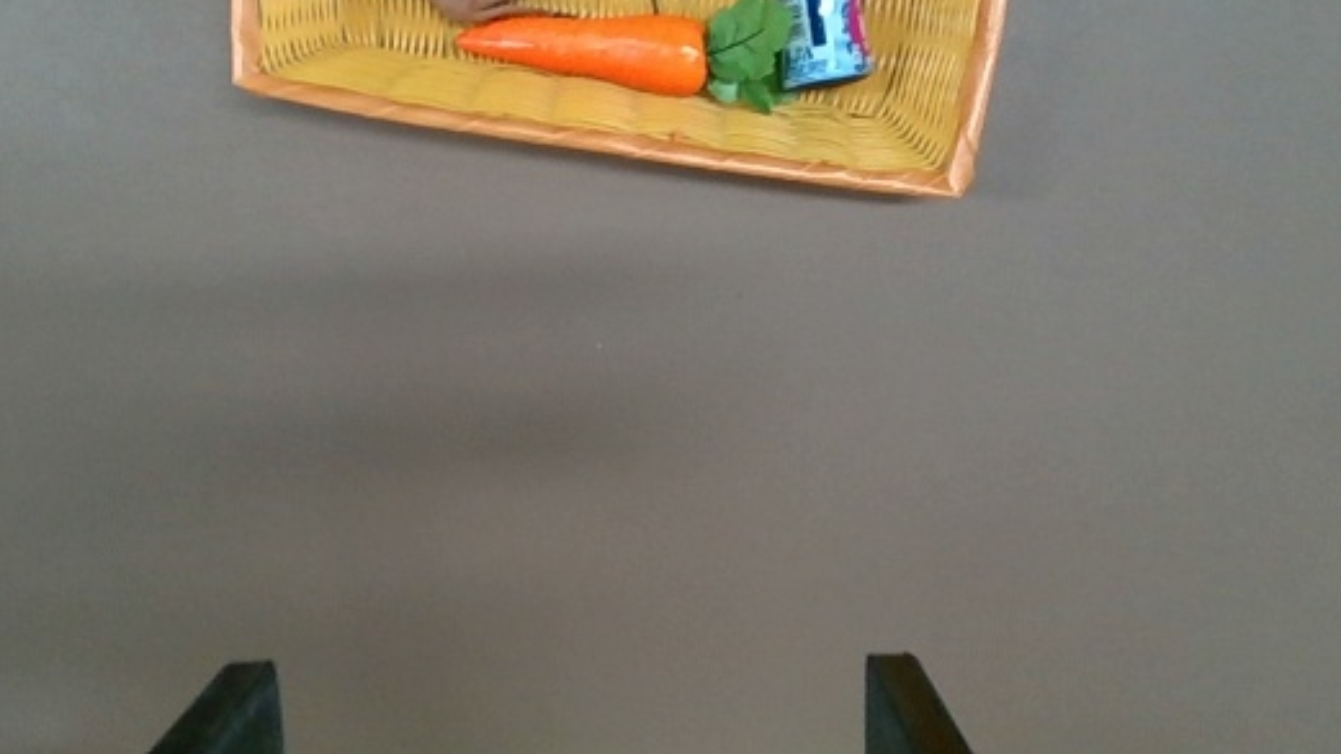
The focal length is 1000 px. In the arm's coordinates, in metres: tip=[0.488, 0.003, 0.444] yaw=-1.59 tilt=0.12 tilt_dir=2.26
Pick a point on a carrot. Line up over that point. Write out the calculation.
Carrot: at (639, 50)
Spot straight below the gripper: (680, 273)
Error right in the image: about -0.020 m
Error up in the image: about 0.125 m
Image right, in the arm's axes = (cos(yaw), sin(yaw)) = (cos(-1.59), sin(-1.59)) = (-0.019, -1.000)
Image up, in the arm's axes = (-sin(yaw), cos(yaw)) = (1.000, -0.019)
Move = error right * image right + error up * image up = -0.020 * (-0.019, -1.000) + 0.125 * (1.000, -0.019) = (0.125, 0.018) m
Target = tip + move = (0.488, 0.003) + (0.125, 0.018) = (0.613, 0.021) m
Length of the move = sqrt(0.125^2 + 0.018^2) = 0.126 m
Lined up to begin with (within 0.02 m)? 0.126 >= 0.02, so no
